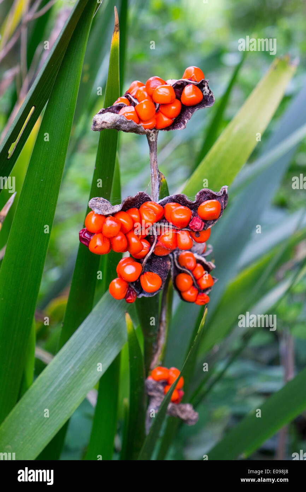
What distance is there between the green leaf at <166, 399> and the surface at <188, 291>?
Around 4.7 centimeters.

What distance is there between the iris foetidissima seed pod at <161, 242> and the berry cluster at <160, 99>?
Around 5.4 centimeters.

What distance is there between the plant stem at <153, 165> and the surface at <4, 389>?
Around 12.9 centimeters.

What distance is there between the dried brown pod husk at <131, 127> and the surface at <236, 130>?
Around 11.1 centimeters.

